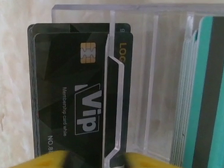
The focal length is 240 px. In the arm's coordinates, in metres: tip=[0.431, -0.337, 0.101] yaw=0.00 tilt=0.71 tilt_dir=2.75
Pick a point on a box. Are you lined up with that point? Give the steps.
Box: pixel (165, 9)
Going straight down, the gripper lands at: (175, 108)
Error right in the picture ~ -0.009 m
Error up in the picture ~ 0.064 m
Picture right, in the arm's axes = (cos(yaw), sin(yaw)) = (cos(0.00), sin(0.00)) = (1.000, 0.000)
Picture up, in the arm's axes = (-sin(yaw), cos(yaw)) = (0.000, 1.000)
Move = error right * picture right + error up * picture up = -0.009 * (1.000, 0.000) + 0.064 * (0.000, 1.000) = (-0.009, 0.064) m
Goal = tip + move = (0.431, -0.337) + (-0.009, 0.064) = (0.422, -0.273) m
Length of the move = sqrt((-0.009)**2 + 0.064**2) = 0.065 m
Lined up (within 0.02 m)? 0.065 >= 0.02, so no
